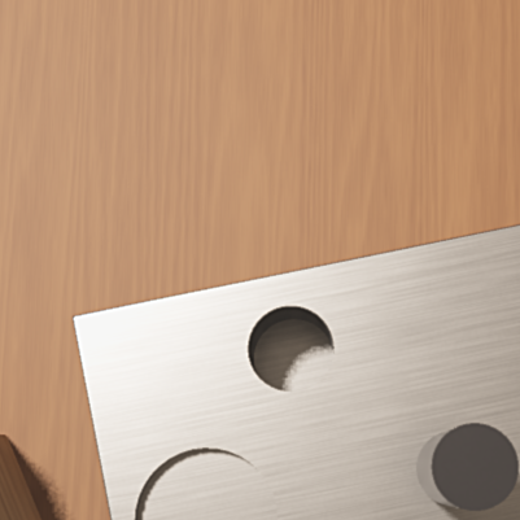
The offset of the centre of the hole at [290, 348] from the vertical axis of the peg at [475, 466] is 4.9 cm.
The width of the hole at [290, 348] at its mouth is 2.1 cm.
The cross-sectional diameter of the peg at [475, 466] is 1.8 cm.
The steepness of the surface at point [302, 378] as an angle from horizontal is 0 deg.
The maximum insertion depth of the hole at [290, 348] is 3.0 cm.
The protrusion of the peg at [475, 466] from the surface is 5.0 cm.
